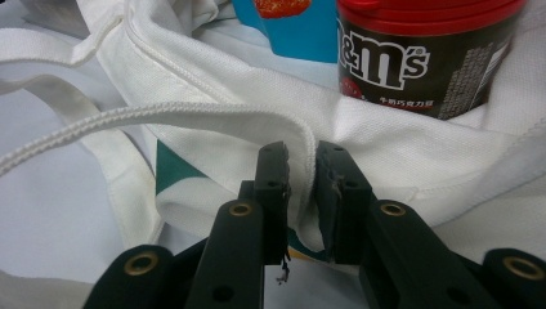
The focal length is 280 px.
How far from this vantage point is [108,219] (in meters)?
0.145

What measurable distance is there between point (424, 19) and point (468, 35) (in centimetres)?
1.6

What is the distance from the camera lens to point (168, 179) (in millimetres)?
110

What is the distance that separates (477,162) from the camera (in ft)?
0.332

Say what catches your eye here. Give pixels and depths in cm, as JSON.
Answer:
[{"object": "candy jar", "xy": [425, 58], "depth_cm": 9.5}]

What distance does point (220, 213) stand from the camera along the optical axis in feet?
0.231

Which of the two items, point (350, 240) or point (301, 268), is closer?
point (350, 240)

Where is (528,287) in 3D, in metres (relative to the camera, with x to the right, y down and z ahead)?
(0.048, 0.025, 0.052)

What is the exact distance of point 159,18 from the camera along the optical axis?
0.393ft

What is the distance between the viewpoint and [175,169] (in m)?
0.104

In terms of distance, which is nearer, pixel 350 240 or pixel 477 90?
pixel 350 240

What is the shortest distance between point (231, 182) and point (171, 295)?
1.82 inches

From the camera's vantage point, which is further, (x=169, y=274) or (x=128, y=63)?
(x=128, y=63)

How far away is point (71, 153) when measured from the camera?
18.4cm

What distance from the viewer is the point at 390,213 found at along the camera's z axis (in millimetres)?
70

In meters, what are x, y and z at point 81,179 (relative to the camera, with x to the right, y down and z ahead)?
(-0.115, 0.015, 0.167)

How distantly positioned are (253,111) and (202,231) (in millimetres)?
49
